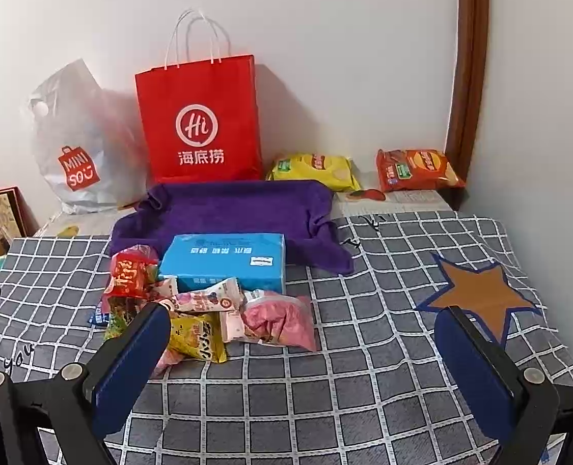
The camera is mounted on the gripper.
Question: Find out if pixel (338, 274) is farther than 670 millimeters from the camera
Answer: No

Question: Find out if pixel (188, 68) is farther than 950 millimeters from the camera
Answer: No

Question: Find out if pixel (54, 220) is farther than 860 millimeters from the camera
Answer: No

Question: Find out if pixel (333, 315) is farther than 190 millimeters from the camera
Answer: Yes

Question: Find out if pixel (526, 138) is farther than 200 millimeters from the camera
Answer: Yes

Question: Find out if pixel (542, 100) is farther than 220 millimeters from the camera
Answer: Yes

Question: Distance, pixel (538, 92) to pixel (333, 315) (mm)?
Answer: About 505 millimeters apart.

